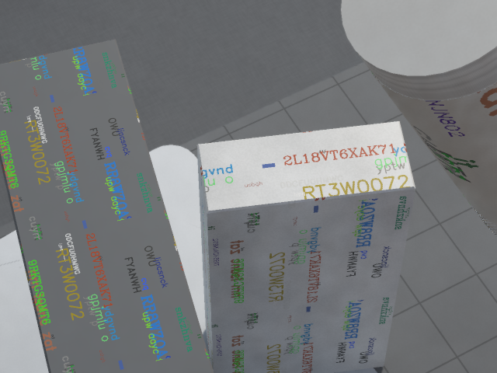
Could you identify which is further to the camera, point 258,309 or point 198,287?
point 198,287

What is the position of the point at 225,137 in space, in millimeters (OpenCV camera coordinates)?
(-14, -30, 909)

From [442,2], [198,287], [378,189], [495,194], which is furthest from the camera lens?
[198,287]

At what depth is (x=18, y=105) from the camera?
577 millimetres

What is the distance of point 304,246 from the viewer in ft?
2.30

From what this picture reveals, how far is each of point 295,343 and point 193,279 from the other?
94 millimetres

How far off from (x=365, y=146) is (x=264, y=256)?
0.07 m

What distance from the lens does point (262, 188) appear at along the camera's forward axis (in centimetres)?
67.0

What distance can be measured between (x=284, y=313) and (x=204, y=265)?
0.05m

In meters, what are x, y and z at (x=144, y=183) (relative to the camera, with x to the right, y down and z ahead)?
(-0.039, -0.001, 0.558)

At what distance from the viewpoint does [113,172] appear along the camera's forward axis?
0.56 metres

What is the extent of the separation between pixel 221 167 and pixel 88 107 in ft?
0.37

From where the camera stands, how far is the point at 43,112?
575mm

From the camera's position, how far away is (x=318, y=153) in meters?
0.68

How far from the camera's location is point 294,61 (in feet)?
6.31

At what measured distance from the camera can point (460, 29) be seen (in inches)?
17.41

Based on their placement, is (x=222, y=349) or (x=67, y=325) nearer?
(x=67, y=325)
